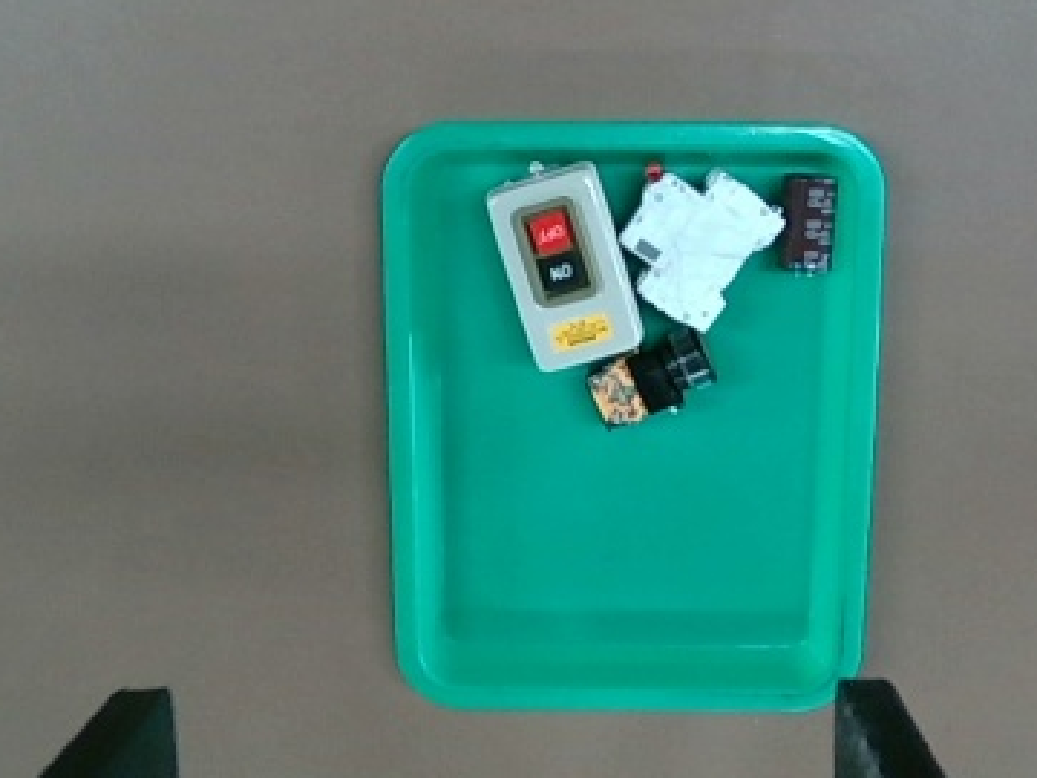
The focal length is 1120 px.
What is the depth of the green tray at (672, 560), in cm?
63.5
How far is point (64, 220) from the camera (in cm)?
61.8
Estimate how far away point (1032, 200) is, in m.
0.61
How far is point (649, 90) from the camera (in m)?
0.60
